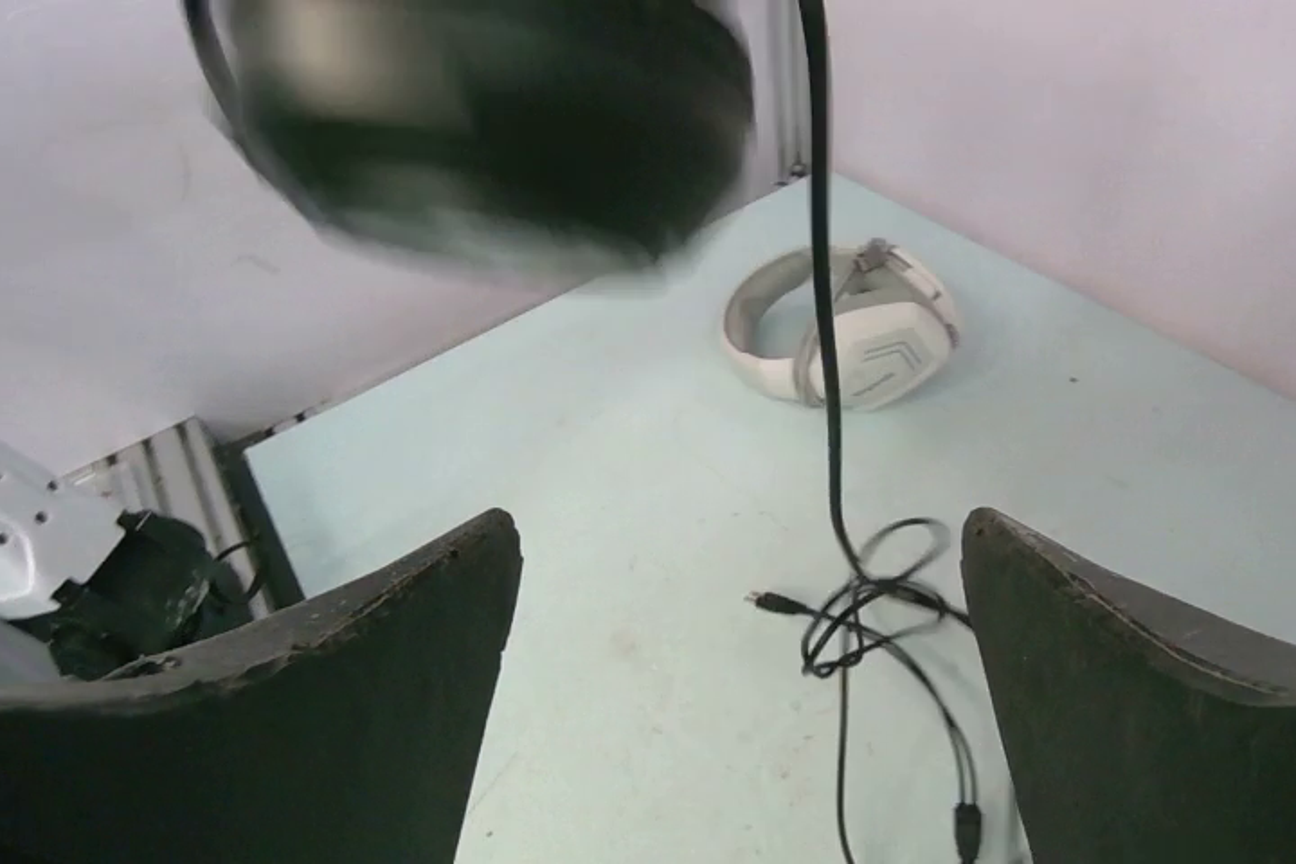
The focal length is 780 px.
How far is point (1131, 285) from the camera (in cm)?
70.1
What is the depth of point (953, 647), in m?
0.502
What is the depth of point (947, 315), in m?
0.630
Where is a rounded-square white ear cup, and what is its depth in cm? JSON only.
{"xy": [890, 337], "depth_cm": 59.2}
